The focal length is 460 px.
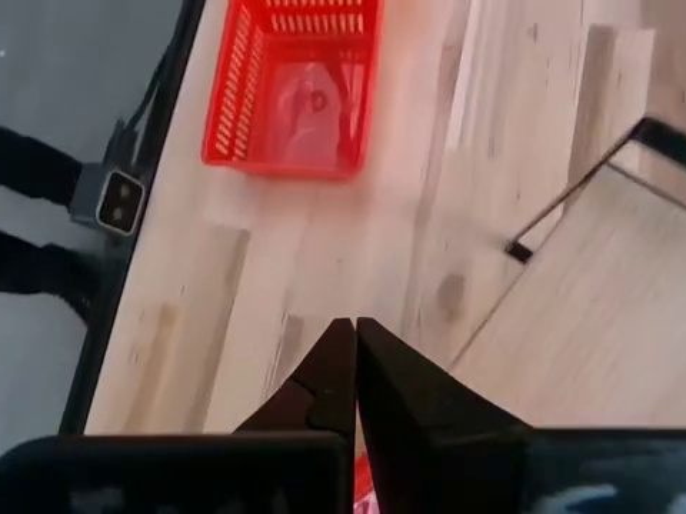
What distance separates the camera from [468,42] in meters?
0.37

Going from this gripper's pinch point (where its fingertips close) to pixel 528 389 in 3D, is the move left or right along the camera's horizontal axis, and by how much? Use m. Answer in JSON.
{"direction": "right", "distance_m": 0.066}

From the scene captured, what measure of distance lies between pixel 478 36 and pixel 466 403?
36.7cm

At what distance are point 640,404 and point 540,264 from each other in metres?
0.06

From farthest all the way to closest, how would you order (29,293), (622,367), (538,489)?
1. (29,293)
2. (622,367)
3. (538,489)

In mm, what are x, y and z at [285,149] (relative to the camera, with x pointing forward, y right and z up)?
(367, -46, 86)

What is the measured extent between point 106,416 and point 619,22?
48.8cm

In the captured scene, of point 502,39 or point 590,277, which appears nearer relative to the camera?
point 590,277

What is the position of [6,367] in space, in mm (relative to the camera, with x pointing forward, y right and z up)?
(1229, -942, -310)

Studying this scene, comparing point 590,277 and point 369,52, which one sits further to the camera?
point 369,52

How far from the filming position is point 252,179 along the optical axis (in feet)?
1.21

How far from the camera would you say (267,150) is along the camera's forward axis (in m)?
0.37

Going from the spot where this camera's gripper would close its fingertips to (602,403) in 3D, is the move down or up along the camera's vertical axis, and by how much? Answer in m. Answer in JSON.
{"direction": "down", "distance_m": 0.035}

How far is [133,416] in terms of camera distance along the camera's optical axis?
1.126 ft

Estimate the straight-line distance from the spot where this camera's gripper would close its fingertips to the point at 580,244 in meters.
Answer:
0.12

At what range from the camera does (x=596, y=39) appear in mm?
355

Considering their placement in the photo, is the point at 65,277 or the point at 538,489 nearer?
the point at 538,489

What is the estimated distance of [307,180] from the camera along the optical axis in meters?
0.36

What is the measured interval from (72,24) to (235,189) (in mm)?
1468

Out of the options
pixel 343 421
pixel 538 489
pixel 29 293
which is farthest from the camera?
pixel 29 293

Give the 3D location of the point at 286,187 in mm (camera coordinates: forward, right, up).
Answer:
(363, -45, 54)

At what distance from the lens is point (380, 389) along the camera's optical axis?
80mm

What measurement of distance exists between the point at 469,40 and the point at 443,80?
0.127 feet

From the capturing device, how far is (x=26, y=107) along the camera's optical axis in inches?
54.13

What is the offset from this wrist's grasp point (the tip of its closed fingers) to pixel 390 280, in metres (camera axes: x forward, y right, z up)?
(0.230, 0.031, 0.002)

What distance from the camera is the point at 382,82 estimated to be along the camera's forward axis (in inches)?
14.55

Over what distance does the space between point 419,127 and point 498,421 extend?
321 millimetres
